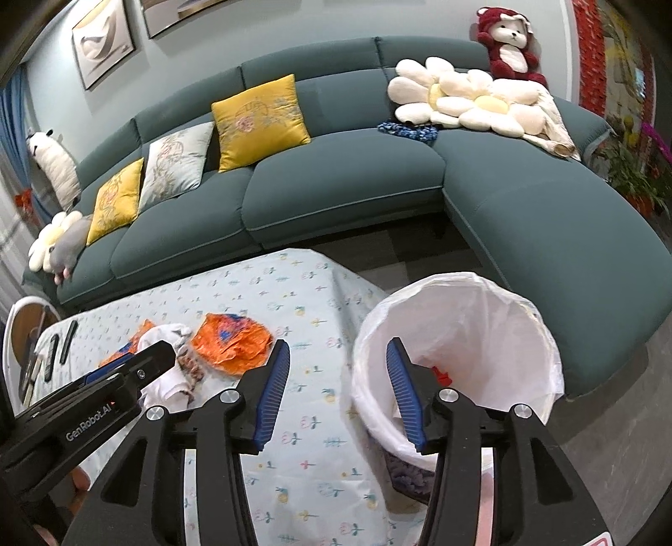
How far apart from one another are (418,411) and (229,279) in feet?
1.475

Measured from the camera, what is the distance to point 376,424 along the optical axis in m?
0.224

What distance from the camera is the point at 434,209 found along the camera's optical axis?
2.856ft

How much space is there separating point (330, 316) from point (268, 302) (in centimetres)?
10.9

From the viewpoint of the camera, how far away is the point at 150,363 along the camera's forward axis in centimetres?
11.5

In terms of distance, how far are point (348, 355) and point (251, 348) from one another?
0.430 feet

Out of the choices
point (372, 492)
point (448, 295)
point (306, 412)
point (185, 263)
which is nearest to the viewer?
point (372, 492)

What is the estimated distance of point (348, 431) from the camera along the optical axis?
25.3cm

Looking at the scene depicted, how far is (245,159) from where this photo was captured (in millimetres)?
1000

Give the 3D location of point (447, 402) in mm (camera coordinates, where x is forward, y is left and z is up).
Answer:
(73, -36, -39)

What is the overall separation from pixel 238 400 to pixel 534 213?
68.5 cm

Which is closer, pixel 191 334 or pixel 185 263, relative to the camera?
pixel 191 334

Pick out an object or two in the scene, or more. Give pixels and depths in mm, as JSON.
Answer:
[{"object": "white bin bag", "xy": [496, 328], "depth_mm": 334}]

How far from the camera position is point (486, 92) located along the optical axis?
851 millimetres

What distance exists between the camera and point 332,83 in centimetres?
100.3

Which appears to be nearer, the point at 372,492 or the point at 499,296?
the point at 372,492

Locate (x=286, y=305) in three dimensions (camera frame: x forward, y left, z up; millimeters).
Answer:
(392, 79, -35)

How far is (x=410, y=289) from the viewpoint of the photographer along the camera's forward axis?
0.329 m
